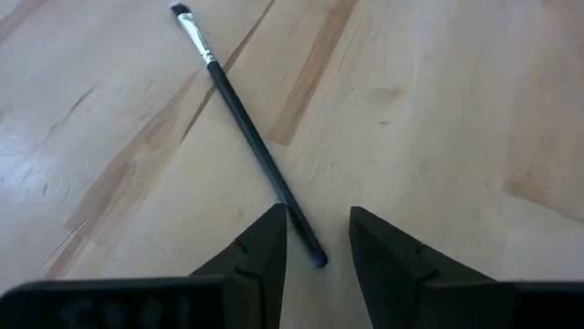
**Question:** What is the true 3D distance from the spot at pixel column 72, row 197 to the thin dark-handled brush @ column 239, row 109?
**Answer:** about 7.5 centimetres

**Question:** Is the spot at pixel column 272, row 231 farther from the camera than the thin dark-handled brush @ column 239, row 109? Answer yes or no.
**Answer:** no

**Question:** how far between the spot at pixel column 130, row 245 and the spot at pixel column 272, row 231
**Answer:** about 6.2 centimetres

